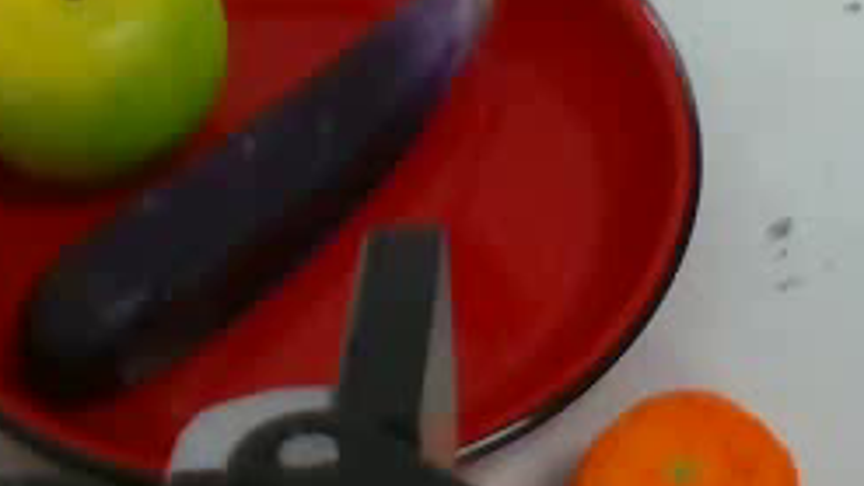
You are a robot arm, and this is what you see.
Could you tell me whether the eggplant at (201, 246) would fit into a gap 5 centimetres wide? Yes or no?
yes
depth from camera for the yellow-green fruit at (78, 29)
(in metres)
0.604 metres
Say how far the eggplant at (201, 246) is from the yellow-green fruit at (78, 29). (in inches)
2.8 inches
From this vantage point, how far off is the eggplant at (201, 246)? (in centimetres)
59.3 centimetres
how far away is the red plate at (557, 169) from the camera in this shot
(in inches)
25.7 inches
